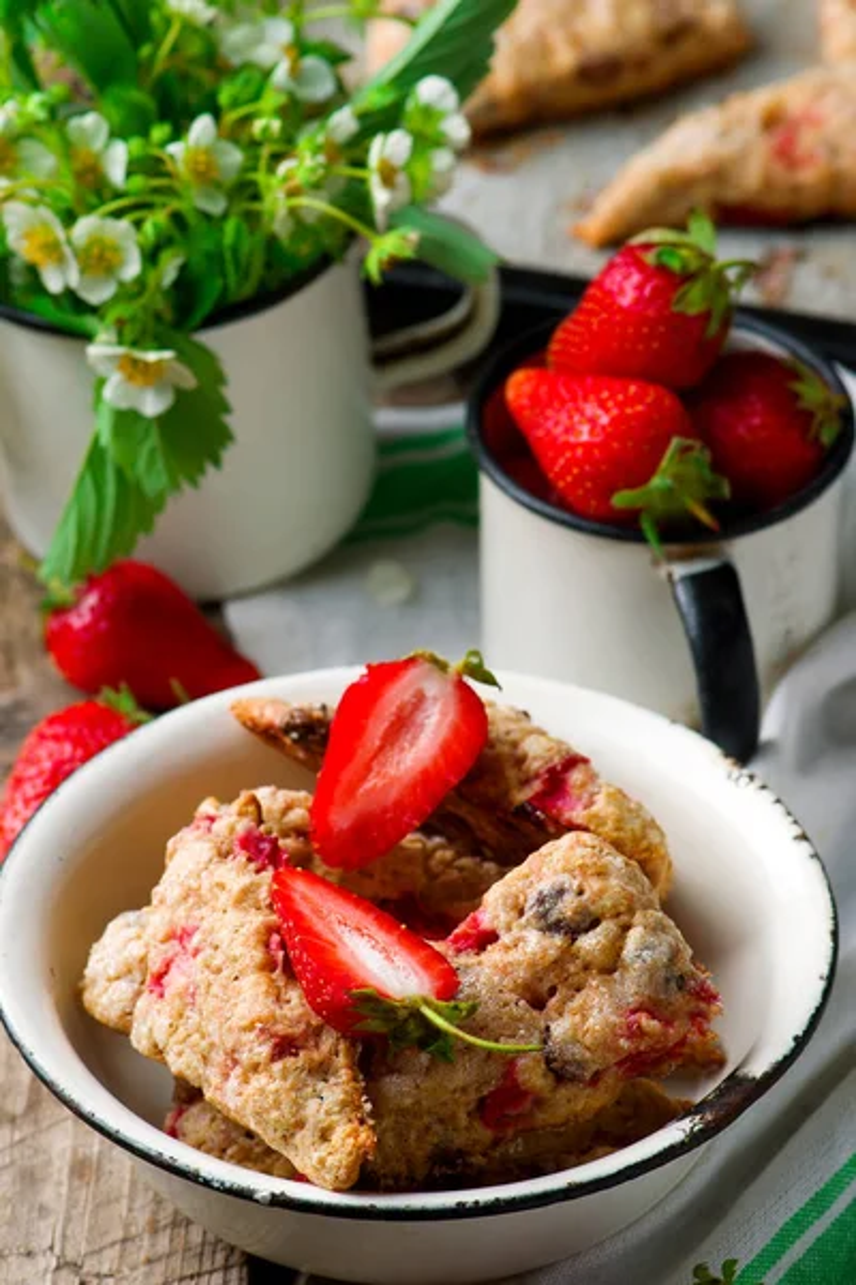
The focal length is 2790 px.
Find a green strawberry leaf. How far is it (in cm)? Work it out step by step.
Pixel: (140, 467)
Endpoints: (52, 581), (219, 363)
Size in the image = √((219 - 52)² + (581 - 363)²) = 275 px
Real size ≈ 5.9 cm
Depth = focal length · real size / size in the image = 2790 · 5.9 / 275 = 59.9 cm
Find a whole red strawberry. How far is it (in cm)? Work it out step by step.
Pixel: (142, 639)
Endpoints: (52, 611), (260, 675)
Size in the image = √((260 - 52)² + (675 - 611)²) = 218 px
Real size ≈ 4.9 cm
Depth = focal length · real size / size in the image = 2790 · 4.9 / 218 = 62.7 cm
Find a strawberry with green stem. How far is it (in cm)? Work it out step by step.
Pixel: (371, 969)
Endpoints: (272, 892), (533, 1052)
Size in the image = √((533 - 272)² + (1052 - 892)²) = 306 px
Real size ≈ 5.0 cm
Depth = focal length · real size / size in the image = 2790 · 5.0 / 306 = 45.6 cm
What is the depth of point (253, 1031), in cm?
45.7
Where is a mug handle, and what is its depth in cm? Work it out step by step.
Pixel: (720, 652)
Endpoints: (700, 557), (743, 761)
Size in the image = √((743 - 700)² + (761 - 557)²) = 208 px
Real size ≈ 4.2 cm
Depth = focal length · real size / size in the image = 2790 · 4.2 / 208 = 56.3 cm
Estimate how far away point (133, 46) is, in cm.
60.2
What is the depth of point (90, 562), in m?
0.61
